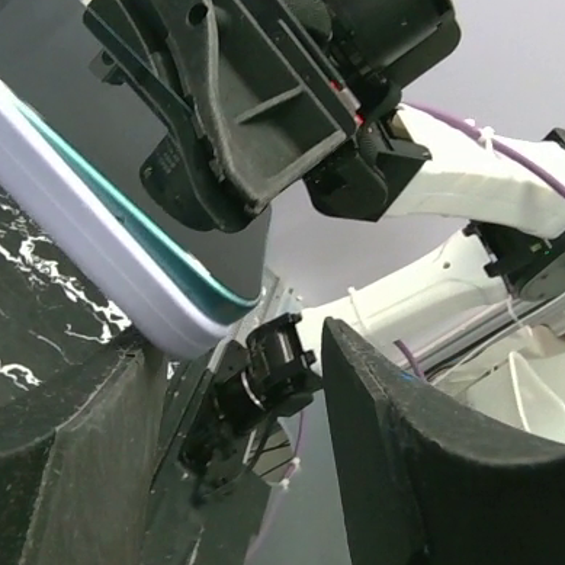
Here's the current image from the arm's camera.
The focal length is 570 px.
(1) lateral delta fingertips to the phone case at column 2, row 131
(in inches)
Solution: Estimate: 1.7 inches left.
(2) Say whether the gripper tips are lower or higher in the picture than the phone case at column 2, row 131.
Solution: The gripper tips are lower in the picture.
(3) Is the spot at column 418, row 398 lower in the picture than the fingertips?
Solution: Yes.
